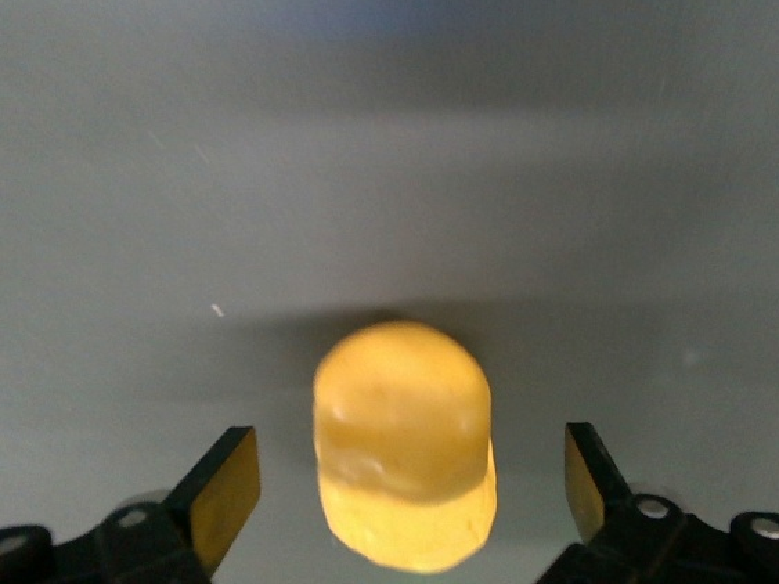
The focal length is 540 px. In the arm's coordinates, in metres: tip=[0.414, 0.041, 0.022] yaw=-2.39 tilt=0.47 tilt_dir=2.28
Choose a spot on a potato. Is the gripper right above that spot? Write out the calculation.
Potato: pixel (403, 462)
Spot straight below the gripper: (413, 460)
Gap right in the picture ~ -0.002 m
Gap up in the picture ~ 0.010 m
Picture right, in the arm's axes = (cos(yaw), sin(yaw)) = (cos(-2.39), sin(-2.39)) = (-0.731, -0.683)
Picture up, in the arm's axes = (-sin(yaw), cos(yaw)) = (0.683, -0.731)
Move = gap right * picture right + gap up * picture up = -0.002 * (-0.731, -0.683) + 0.010 * (0.683, -0.731) = (0.008, -0.006) m
Goal = tip + move = (0.414, 0.041) + (0.008, -0.006) = (0.422, 0.035) m
Length of the move = sqrt(0.008**2 + (-0.006)**2) = 0.010 m
Lined up (within 0.02 m)? 0.010 < 0.02, so yes
